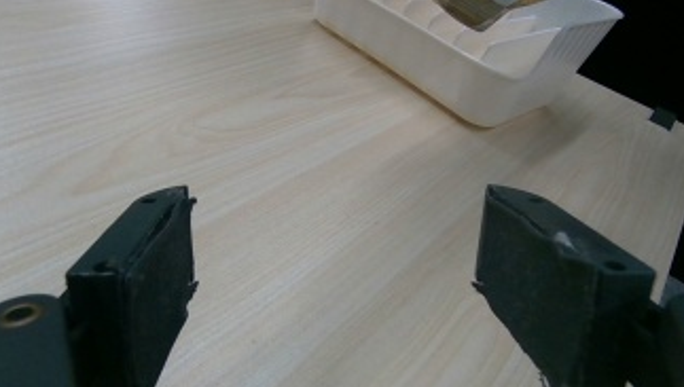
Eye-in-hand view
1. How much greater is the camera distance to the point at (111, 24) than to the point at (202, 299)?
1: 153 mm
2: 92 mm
1
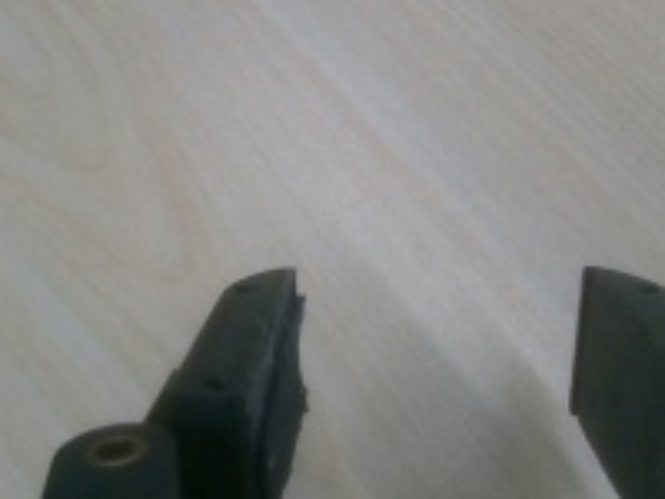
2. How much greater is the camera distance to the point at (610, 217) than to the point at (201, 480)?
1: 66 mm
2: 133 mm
1
